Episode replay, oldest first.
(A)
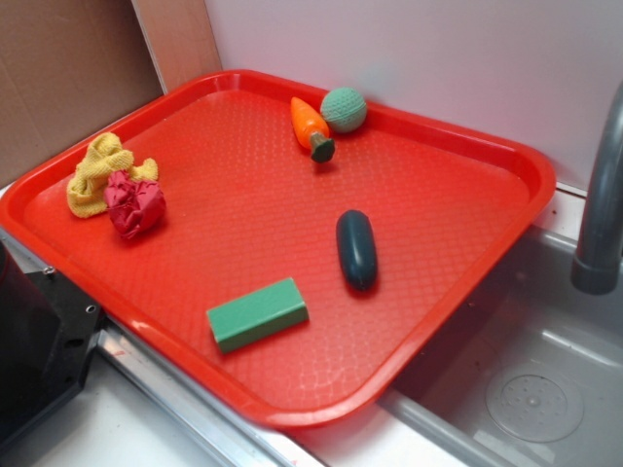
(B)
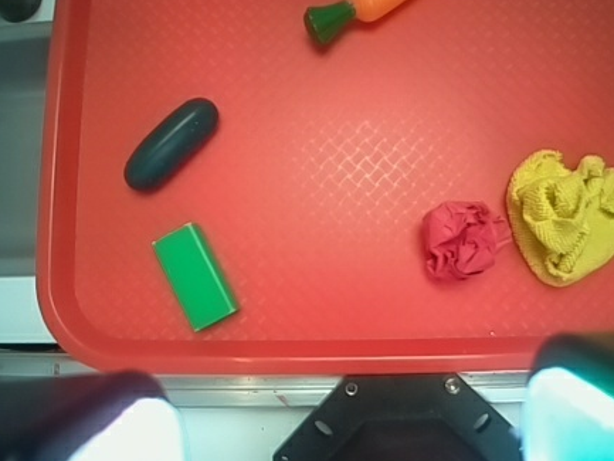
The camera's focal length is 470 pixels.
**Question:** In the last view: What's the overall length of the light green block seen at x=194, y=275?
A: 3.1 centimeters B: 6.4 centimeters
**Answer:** B

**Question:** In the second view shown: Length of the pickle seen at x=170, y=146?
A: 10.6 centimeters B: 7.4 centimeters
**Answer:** B

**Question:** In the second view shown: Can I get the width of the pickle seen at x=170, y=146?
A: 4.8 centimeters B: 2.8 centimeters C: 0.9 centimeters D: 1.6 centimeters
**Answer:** B

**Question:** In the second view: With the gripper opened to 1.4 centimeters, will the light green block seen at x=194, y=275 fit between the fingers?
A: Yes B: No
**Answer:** B

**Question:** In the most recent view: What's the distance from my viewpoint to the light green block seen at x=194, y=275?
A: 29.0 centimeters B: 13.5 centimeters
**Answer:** A

